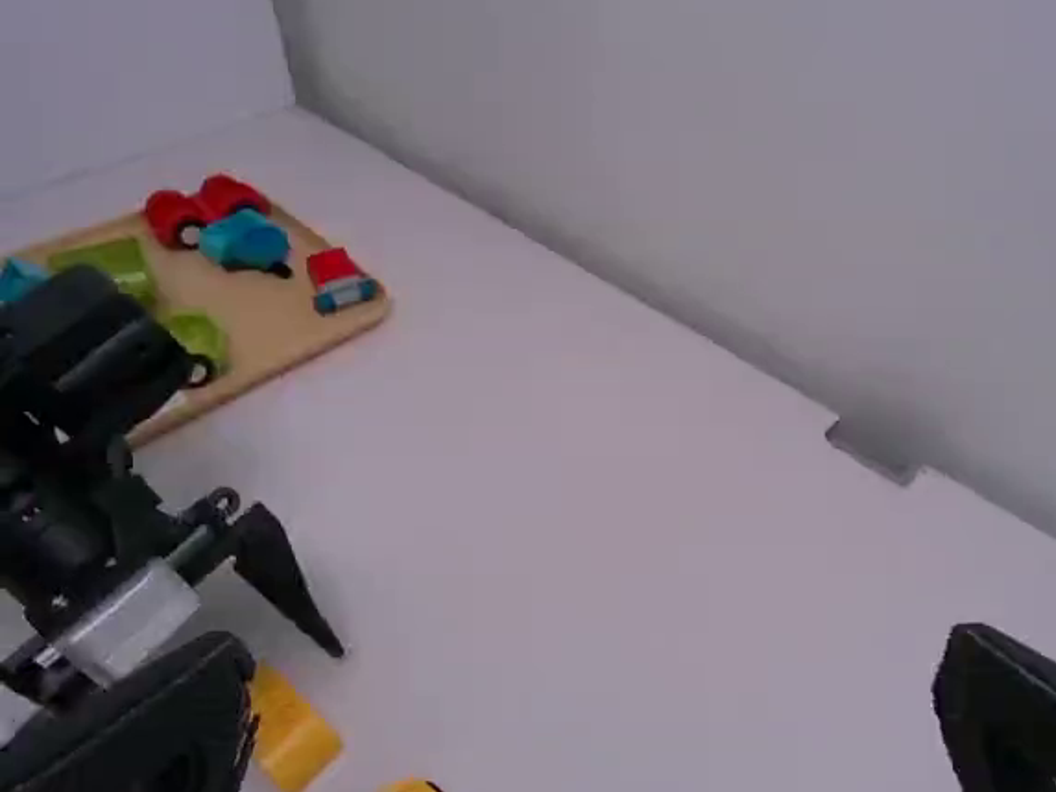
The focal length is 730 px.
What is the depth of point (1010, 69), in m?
0.378
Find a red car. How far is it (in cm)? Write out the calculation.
Location: (174, 213)
Endpoints: (154, 230), (249, 185)
Size in pixels = √((249 - 154)² + (230 - 185)²) = 105 px
Actual size ≈ 9.0 cm
Distance = focal length · actual size / size in pixels = 730 · 9.0 / 105 = 62.6 cm
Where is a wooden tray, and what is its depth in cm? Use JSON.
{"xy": [264, 312], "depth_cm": 57.2}
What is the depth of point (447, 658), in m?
0.385
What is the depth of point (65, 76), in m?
0.666
